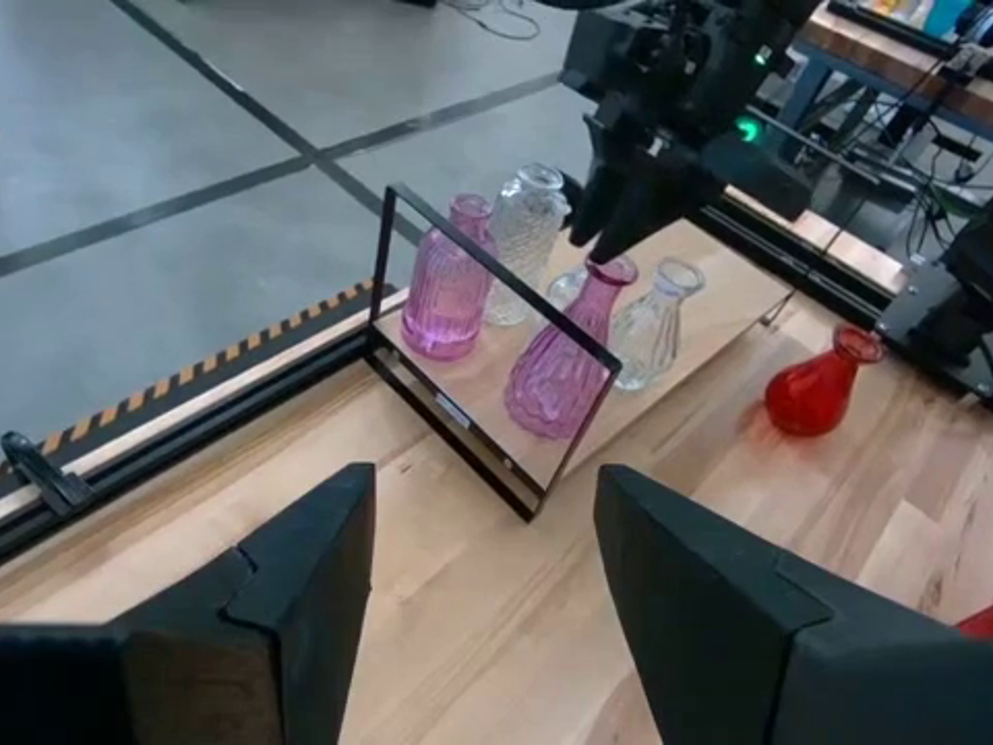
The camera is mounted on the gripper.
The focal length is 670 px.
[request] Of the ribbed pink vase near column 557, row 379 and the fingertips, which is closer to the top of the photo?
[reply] the ribbed pink vase near column 557, row 379
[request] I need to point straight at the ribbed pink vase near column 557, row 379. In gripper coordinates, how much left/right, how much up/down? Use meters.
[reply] right: 0.071 m; down: 0.099 m
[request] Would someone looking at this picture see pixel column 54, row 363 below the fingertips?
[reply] no
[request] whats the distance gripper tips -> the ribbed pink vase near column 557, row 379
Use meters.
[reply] around 0.348 m
